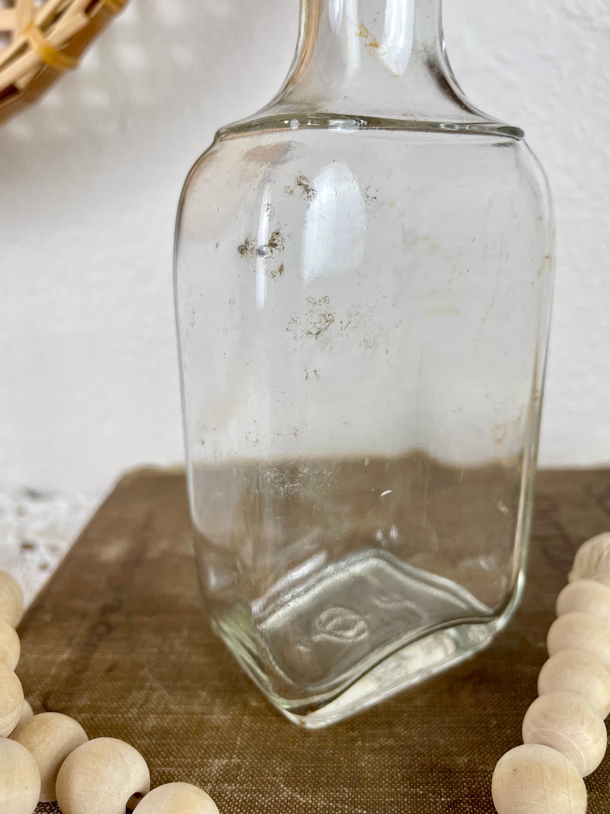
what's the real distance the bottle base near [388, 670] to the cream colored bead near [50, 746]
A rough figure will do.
6 cm
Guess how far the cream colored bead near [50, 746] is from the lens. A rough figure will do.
Roughly 18 cm from the viewpoint.
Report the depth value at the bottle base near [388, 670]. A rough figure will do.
About 20 cm.
